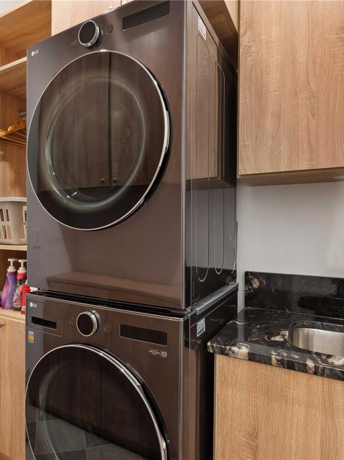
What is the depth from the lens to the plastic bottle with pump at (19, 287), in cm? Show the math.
Edges: (23, 259), (17, 310)
Physical size across the line of sight ≈ 28.8 cm
Size in pixels = √((23 - 17)² + (310 - 259)²) = 51 px
Focal length ≈ 340 px
Distance from the camera = focal length · physical size / size in pixels = 340 · 28.8 / 51 = 192.0 cm
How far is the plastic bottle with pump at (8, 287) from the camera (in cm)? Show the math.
Edges: (13, 258), (6, 309)
Physical size across the line of sight ≈ 29.5 cm
Size in pixels = √((13 - 6)² + (309 - 258)²) = 51 px
Distance from the camera = focal length · physical size / size in pixels = 340 · 29.5 / 51 = 196.7 cm
